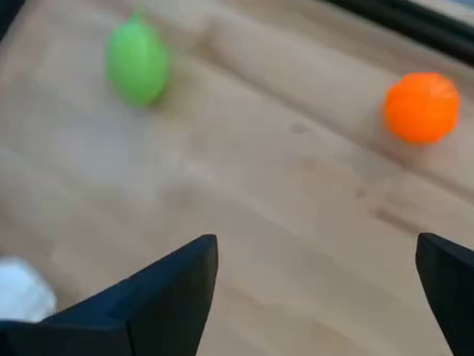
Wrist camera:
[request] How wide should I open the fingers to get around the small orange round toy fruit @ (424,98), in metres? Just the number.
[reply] 0.050
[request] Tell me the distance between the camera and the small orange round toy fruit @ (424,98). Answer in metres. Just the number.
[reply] 0.240
